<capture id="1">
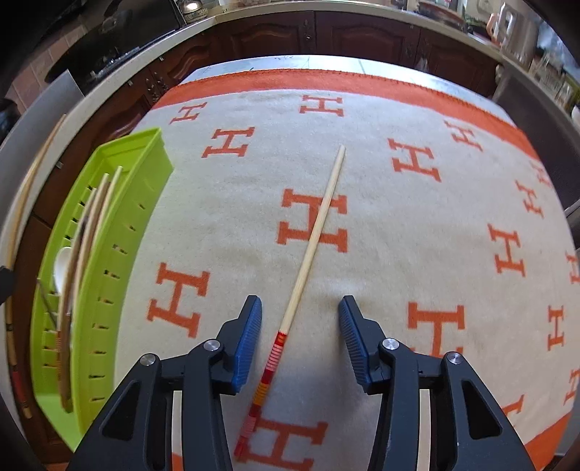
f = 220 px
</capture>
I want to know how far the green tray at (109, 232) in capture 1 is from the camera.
4.5 in.
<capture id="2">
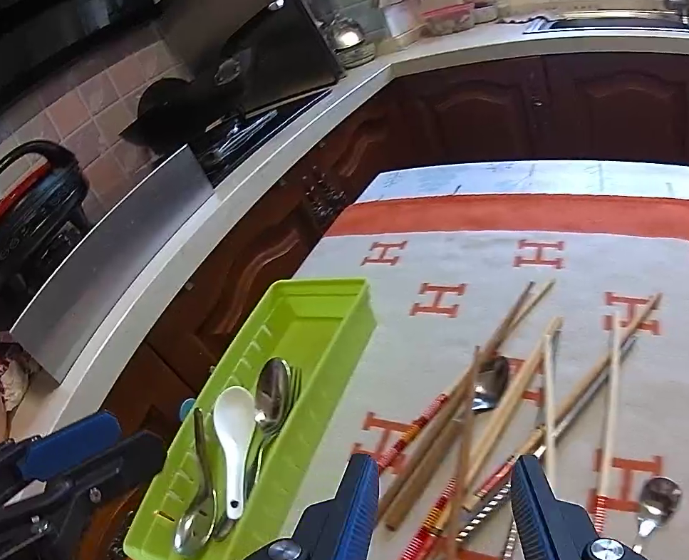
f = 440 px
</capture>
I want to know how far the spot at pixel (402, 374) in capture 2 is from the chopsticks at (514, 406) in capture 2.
4.0 in.
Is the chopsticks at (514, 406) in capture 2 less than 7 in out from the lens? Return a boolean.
False
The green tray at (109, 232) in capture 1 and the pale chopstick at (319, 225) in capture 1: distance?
6.0 in.
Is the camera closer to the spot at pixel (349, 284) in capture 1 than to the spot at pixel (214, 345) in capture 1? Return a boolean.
False
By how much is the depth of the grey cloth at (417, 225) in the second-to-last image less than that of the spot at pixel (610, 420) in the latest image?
3.7 in.
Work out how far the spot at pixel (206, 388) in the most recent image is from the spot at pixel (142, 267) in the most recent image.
9.9 in.
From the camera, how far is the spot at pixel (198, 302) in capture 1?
5.3 in.
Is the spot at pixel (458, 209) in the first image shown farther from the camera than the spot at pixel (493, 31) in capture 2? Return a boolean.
False
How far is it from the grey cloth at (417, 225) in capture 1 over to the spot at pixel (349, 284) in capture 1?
2.7 in.
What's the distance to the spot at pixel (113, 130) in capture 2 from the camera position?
38.4 in.
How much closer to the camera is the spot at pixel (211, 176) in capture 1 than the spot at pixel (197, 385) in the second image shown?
15.4 in.
